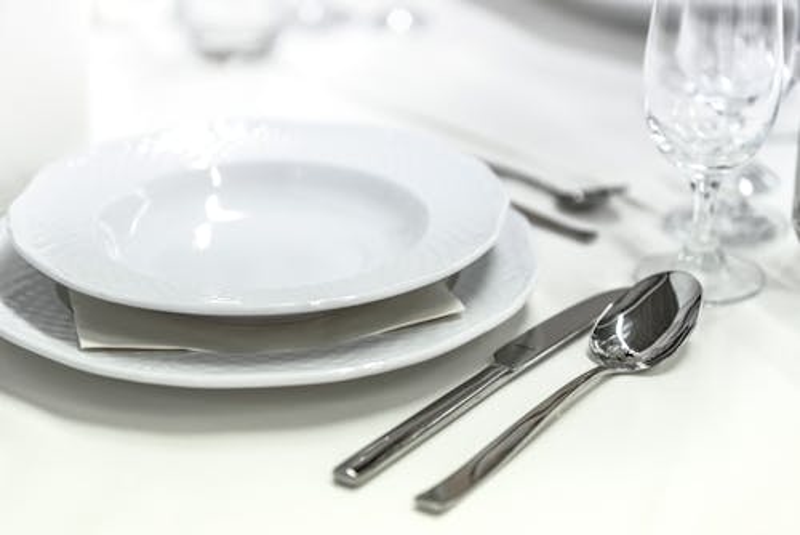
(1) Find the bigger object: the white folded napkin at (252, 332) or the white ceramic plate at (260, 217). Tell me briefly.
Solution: The white ceramic plate is bigger.
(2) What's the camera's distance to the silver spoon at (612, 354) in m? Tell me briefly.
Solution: 0.853 m from the camera.
